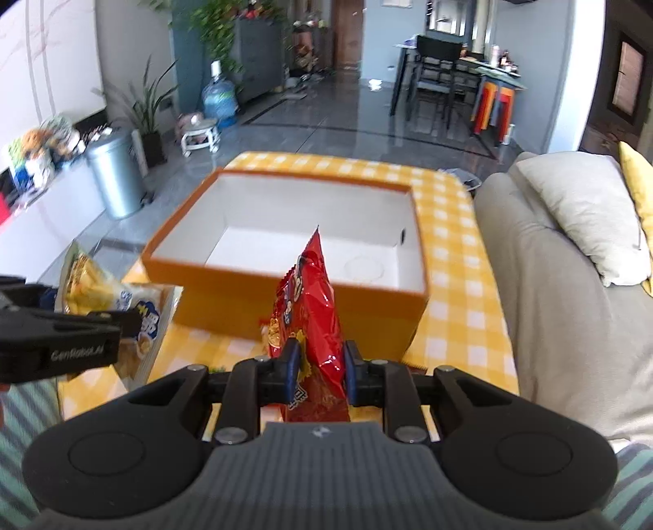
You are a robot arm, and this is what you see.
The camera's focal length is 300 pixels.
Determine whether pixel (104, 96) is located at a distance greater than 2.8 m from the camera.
nope
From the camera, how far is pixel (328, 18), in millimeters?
approx. 4176 mm
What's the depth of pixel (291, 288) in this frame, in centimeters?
approx. 15.3 cm
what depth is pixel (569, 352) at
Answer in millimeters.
approx. 374 mm
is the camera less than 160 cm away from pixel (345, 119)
nope
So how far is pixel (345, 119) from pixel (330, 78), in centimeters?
approx. 250.6 cm
